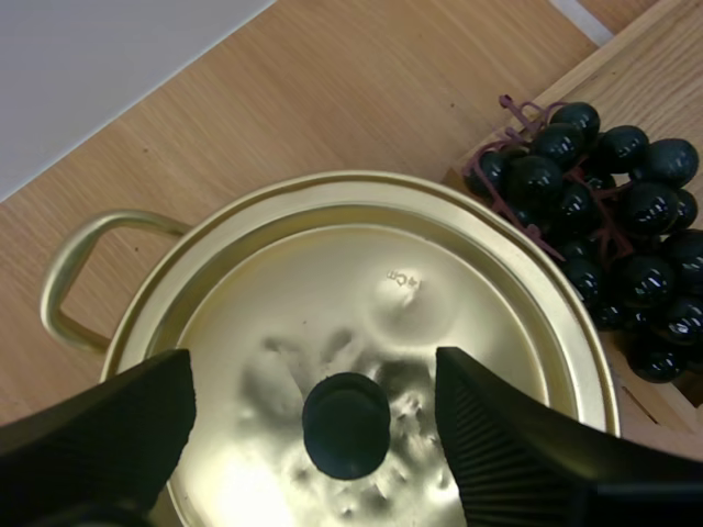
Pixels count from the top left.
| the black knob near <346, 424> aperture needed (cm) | 2.4 |
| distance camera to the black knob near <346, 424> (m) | 0.114 |
